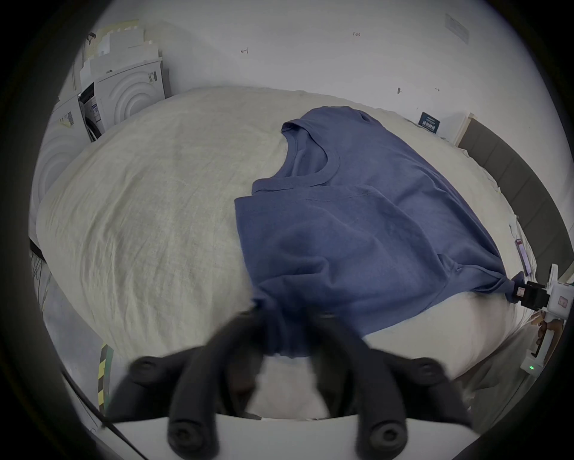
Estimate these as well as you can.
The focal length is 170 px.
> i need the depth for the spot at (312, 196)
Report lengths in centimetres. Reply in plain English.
The depth of the spot at (312, 196) is 20 cm.
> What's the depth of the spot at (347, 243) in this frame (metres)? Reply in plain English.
In camera coordinates, the spot at (347, 243) has a depth of 0.16 m.
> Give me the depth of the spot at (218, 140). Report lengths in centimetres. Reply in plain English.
The spot at (218, 140) appears at a camera distance of 26 cm.
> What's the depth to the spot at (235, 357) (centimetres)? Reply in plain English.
The distance from the camera to the spot at (235, 357) is 7 cm.
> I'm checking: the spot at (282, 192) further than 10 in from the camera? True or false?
false
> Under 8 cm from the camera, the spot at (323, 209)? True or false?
false
